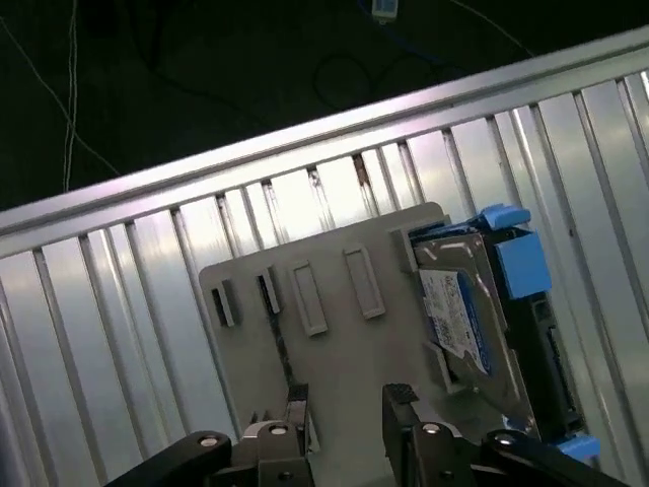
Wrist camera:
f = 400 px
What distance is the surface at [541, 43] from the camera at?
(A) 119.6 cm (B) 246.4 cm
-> A
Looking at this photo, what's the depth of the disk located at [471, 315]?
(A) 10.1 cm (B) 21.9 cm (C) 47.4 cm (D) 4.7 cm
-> B
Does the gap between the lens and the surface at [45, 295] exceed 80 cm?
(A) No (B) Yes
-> A
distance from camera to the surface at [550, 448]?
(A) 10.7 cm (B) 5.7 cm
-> A
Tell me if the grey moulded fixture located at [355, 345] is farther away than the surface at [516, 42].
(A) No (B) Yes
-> A
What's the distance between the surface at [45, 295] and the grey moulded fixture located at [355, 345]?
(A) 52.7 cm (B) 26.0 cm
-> B
